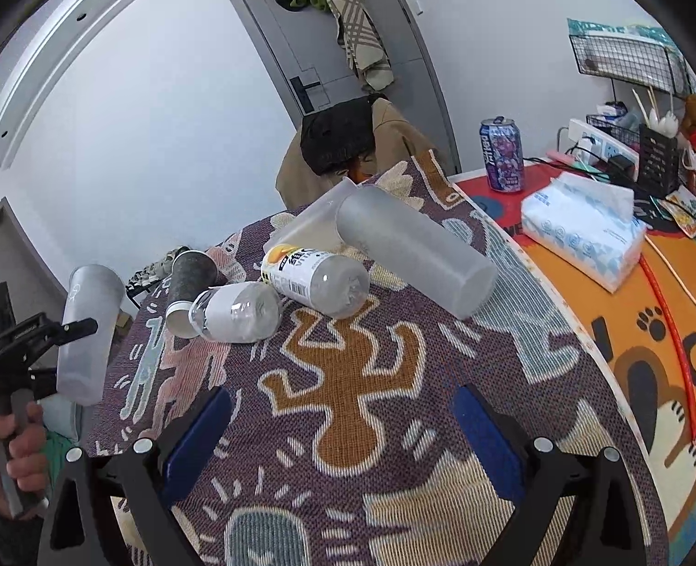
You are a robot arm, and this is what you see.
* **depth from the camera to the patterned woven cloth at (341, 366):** 24.7cm
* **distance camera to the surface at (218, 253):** 50.6cm
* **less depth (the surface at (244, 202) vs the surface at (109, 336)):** the surface at (109, 336)
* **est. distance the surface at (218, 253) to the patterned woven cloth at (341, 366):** 38.1cm
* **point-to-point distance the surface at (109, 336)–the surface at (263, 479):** 22.4cm
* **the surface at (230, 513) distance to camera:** 16.2cm
